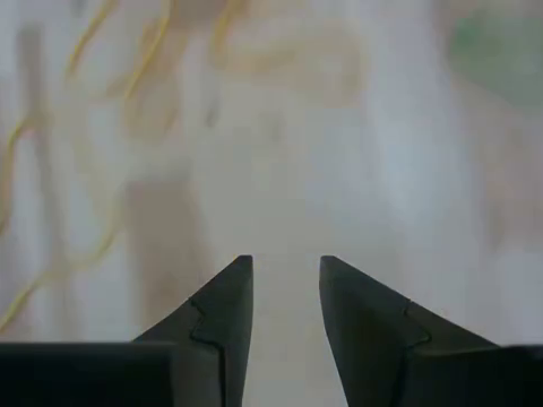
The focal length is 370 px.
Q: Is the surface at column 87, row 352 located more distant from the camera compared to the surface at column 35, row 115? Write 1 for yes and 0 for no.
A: 0
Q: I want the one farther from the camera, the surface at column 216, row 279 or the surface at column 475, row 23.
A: the surface at column 475, row 23
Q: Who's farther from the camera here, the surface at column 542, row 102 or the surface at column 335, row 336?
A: the surface at column 542, row 102
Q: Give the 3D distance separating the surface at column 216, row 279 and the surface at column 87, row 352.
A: 0.051 metres
